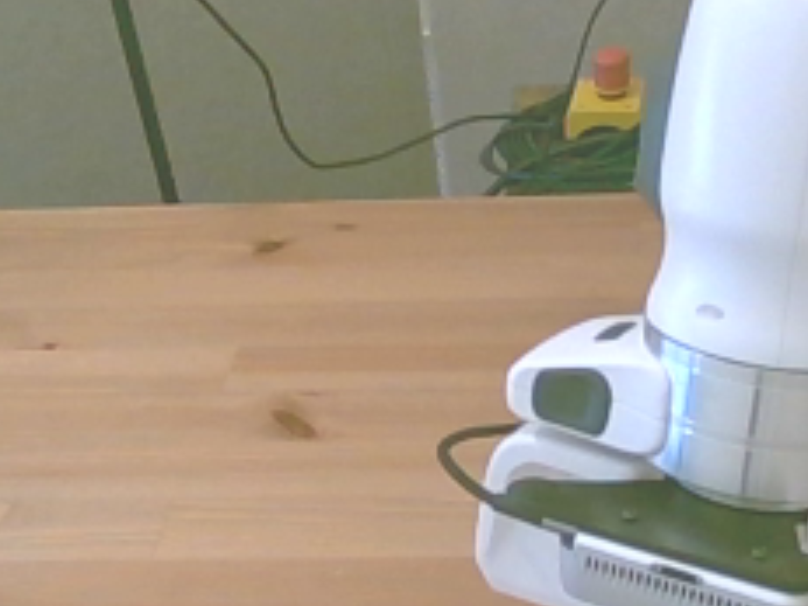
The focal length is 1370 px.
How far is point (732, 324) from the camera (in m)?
0.431
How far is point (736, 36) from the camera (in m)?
0.411
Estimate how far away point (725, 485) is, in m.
0.444
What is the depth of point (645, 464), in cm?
48.0
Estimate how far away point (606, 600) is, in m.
0.506
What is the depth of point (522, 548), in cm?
51.7
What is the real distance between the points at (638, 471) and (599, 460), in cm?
1.4
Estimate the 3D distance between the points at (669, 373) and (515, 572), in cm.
12.1
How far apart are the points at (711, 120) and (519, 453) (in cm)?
15.0
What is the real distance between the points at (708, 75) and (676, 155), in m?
0.030
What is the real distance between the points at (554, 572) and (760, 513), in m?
0.094
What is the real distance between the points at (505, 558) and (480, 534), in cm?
1.3
